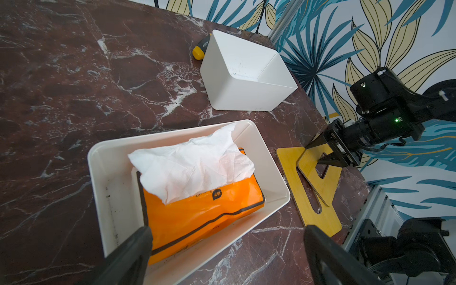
1. Which half of the picture would contain the part of the board at <318, 187>, right or left, after a flip that keeps the top and bottom edges where they are?
left
2. If the gripper is at the image centre, which way, right or left, must it move in the image to reach the board at <318, 187>?
right
